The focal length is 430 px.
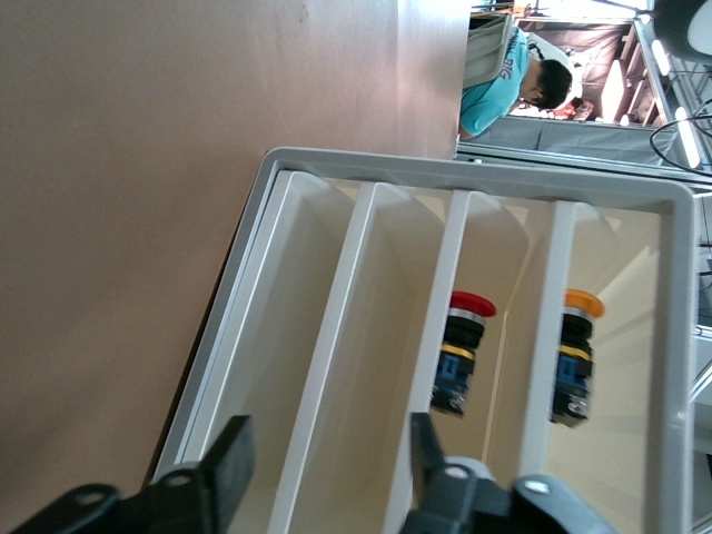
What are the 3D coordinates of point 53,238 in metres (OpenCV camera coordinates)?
(-0.132, -0.014, 0.184)

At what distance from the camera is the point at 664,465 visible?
0.216 metres

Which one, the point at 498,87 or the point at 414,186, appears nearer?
the point at 414,186

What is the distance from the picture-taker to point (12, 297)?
0.173 metres

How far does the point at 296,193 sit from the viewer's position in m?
0.329

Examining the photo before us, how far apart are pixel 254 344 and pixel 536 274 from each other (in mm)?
203

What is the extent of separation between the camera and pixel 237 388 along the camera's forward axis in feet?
0.980

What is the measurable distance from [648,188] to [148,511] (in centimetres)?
30.0

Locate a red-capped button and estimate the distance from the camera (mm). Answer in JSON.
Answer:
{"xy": [462, 356], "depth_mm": 267}

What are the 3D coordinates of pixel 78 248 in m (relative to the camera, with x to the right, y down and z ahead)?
(-0.129, -0.011, 0.196)

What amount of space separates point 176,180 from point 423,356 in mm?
177

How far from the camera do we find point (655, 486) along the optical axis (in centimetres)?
21.7

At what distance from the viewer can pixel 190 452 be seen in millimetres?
270

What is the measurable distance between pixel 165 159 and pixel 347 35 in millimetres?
291

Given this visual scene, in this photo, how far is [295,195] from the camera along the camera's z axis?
32.8 centimetres

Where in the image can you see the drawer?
[389, 368]

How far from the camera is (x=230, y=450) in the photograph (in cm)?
13.2

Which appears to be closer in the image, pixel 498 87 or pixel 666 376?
pixel 666 376

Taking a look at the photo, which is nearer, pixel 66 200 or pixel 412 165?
pixel 66 200
